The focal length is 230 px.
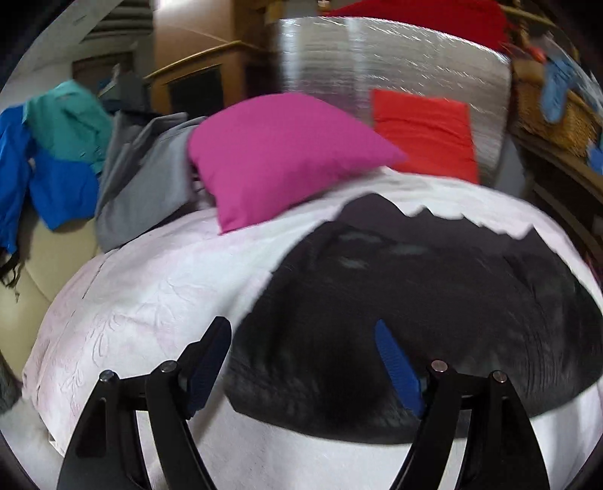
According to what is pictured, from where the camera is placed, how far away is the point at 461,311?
0.158 meters

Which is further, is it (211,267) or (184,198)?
(184,198)

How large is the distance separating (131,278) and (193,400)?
34.6 cm

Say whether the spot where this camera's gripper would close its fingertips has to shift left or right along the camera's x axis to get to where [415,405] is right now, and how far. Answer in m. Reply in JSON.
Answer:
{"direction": "right", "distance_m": 0.039}

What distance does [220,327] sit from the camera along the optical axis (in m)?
0.098

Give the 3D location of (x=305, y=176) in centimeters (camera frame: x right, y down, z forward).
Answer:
(0.7, -13.6, 36.8)

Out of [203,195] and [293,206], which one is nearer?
[293,206]

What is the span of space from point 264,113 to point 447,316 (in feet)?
1.545

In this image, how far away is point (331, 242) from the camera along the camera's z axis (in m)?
0.271

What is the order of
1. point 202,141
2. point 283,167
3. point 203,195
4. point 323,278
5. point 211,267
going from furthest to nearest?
point 203,195 > point 202,141 > point 283,167 > point 211,267 > point 323,278

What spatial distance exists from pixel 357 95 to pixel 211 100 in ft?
1.812

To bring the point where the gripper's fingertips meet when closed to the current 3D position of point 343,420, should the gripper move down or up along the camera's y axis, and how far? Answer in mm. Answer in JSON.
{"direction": "down", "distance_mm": 64}

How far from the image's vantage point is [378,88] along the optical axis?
676 millimetres

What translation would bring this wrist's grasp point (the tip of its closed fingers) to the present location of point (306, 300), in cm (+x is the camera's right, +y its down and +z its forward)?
(0.5, 0.0, 6.2)

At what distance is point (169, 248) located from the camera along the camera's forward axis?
1.180ft

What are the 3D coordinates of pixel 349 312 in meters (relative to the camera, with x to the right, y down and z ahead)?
(0.037, 0.043, 0.177)

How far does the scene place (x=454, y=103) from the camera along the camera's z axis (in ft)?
1.924

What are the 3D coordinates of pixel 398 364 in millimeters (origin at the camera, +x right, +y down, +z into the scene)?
(38, 42, 78)

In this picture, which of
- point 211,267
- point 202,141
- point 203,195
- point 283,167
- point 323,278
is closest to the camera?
point 323,278

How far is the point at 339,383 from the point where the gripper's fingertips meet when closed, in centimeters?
5.2

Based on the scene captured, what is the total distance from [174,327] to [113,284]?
190mm

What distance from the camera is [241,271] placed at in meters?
0.301

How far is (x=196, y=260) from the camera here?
32.5 centimetres

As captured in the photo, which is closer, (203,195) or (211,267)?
(211,267)

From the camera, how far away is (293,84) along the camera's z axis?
738 mm

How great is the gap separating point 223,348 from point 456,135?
35.01 inches

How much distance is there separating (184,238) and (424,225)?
41.0cm
